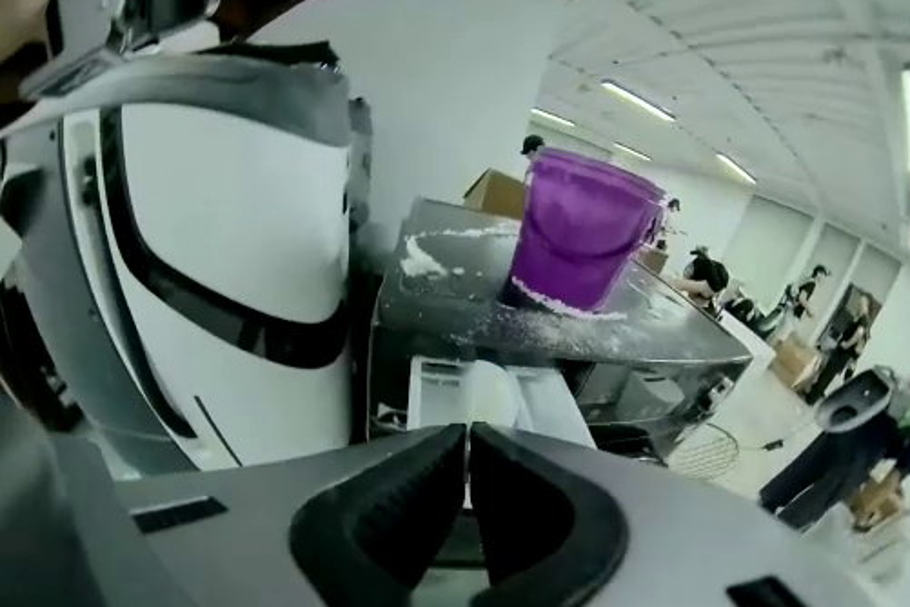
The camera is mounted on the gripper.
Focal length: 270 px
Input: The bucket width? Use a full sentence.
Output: The bucket is roughly 12.9 cm across.
